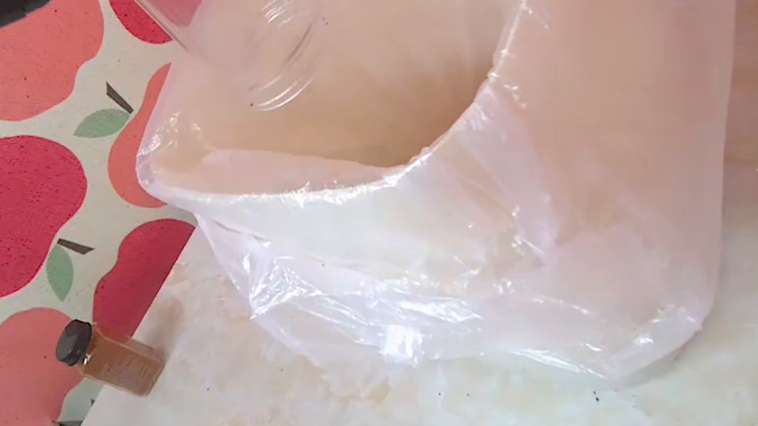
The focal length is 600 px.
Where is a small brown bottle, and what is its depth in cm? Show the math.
Pixel: (120, 361)
Opposite edges: (59, 338), (157, 375)
Apparent size = sqrt((157 - 59)**2 + (375 - 338)**2) = 105 px
Real size ~ 11.2 cm
Depth = focal length * real size / apparent size = 600 * 11.2 / 105 = 64.0 cm
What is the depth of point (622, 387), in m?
0.358
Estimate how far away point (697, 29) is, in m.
0.215
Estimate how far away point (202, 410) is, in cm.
59.6
